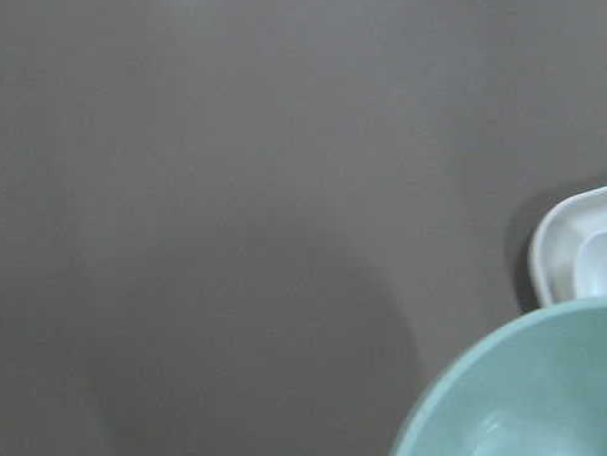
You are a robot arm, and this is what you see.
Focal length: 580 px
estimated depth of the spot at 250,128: 11.5 inches
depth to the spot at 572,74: 12.5 inches
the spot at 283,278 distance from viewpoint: 11.0 inches
